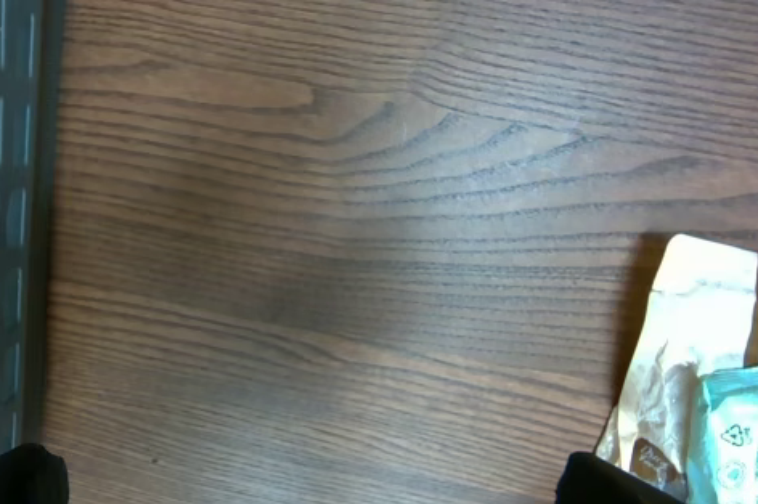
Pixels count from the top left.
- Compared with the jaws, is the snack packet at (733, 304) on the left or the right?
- Right
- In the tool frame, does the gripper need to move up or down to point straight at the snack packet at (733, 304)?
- Down
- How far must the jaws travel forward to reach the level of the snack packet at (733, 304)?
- 14.3 centimeters
